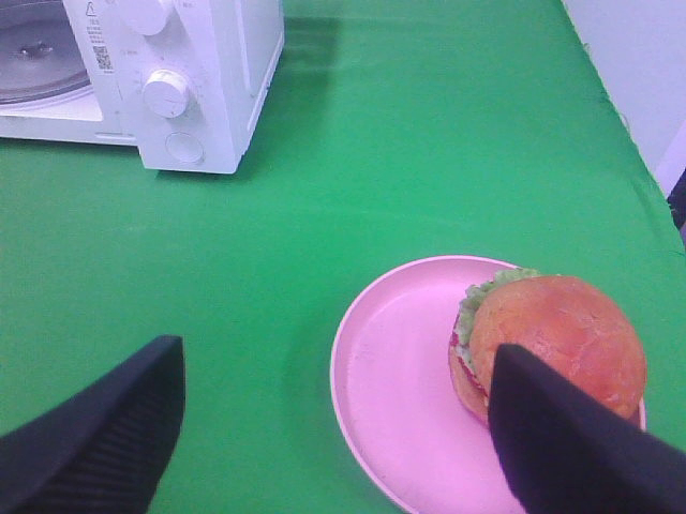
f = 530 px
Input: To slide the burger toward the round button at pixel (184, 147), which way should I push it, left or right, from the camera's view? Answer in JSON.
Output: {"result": "left"}
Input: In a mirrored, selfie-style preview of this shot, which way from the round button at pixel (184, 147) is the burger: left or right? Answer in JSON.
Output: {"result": "left"}
